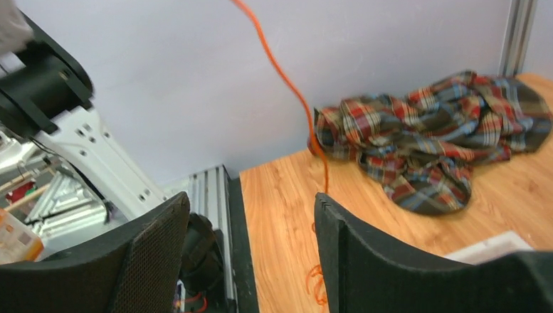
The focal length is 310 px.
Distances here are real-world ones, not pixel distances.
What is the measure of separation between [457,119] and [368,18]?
0.264 metres

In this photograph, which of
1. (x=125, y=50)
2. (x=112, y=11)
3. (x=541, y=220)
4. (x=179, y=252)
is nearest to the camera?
(x=179, y=252)

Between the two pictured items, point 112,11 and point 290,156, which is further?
point 290,156

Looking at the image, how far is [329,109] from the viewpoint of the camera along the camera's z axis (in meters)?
0.647

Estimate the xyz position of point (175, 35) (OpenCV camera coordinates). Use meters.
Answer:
(-0.195, -0.234, 0.583)

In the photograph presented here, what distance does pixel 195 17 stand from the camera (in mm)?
572

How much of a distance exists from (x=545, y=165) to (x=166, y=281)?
630 millimetres

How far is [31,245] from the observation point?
2.120 ft

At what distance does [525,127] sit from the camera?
1.773 ft

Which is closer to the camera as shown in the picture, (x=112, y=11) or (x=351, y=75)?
(x=112, y=11)

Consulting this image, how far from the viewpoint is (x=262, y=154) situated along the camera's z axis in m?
0.772

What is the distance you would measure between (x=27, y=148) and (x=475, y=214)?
1369 millimetres

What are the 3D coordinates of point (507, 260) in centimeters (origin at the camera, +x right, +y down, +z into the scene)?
(2.8, 1.3, 3.7)

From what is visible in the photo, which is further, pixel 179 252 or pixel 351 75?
pixel 351 75

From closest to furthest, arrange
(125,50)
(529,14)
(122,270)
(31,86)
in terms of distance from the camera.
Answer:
(122,270) → (31,86) → (125,50) → (529,14)

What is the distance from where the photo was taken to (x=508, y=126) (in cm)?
53.2

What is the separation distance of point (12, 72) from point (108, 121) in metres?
0.365

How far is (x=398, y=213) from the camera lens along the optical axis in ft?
1.708

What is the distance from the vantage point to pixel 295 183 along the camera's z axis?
0.646 metres

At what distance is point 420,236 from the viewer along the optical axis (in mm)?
478

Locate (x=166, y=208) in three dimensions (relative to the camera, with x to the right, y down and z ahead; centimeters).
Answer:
(-4.2, 2.0, 11.6)

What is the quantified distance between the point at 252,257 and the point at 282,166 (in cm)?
23.6

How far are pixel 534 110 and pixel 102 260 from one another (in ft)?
2.392
